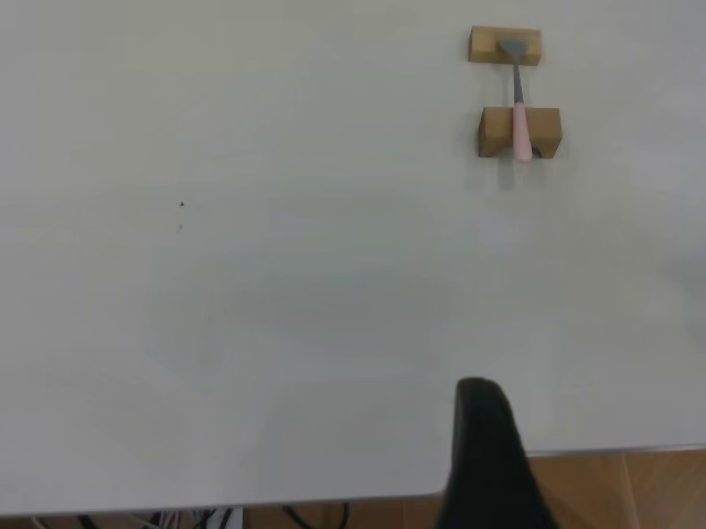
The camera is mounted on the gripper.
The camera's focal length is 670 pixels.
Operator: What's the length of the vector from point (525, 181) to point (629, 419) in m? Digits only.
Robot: 0.201
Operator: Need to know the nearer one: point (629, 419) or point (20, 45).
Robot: point (629, 419)
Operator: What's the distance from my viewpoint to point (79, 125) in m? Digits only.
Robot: 0.568
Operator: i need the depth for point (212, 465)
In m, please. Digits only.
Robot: 0.454
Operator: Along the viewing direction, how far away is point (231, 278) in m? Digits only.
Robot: 0.512
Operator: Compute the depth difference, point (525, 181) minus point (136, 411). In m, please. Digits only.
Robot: 0.085
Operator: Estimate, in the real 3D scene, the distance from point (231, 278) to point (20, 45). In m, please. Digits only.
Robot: 0.303
